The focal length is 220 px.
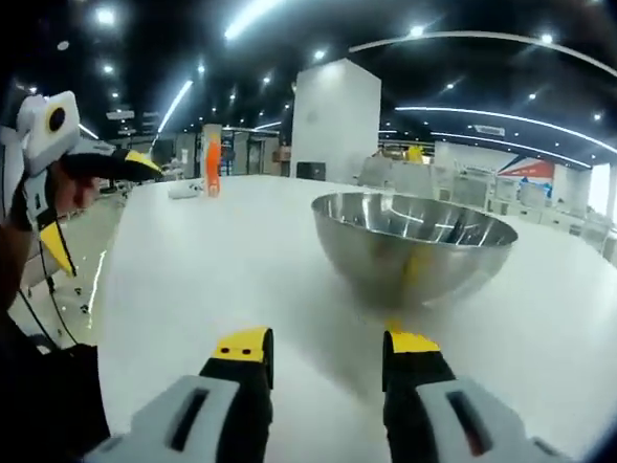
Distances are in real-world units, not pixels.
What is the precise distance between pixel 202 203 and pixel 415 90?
4707 millimetres

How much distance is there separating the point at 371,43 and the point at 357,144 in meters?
1.621

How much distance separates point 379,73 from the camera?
10.340 ft

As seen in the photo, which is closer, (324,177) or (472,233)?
(472,233)

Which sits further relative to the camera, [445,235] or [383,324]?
[445,235]

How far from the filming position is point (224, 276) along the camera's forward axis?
244 millimetres

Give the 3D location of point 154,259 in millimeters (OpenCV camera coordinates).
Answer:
(-225, 41, 263)

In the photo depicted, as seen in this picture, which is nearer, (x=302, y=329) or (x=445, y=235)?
(x=302, y=329)

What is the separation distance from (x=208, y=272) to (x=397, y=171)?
2.326 meters

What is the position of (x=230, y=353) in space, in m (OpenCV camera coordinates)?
(-0.033, 0.050, 0.078)

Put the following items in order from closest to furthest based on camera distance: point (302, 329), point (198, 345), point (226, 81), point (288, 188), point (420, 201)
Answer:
point (198, 345) → point (302, 329) → point (420, 201) → point (288, 188) → point (226, 81)

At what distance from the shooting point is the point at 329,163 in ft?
9.948

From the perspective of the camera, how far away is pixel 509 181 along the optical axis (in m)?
1.455

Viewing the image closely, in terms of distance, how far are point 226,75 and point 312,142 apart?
2.449 m

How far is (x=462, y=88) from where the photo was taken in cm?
278.5

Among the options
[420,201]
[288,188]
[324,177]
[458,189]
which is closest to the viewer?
[420,201]

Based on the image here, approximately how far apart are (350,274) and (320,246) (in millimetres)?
187

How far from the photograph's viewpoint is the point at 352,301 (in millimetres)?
209

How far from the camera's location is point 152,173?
195 millimetres

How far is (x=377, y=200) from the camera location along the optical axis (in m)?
0.256

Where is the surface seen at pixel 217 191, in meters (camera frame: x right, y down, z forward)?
(-0.332, -0.143, 0.745)

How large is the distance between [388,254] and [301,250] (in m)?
0.213

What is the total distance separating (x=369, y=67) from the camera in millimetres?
2980
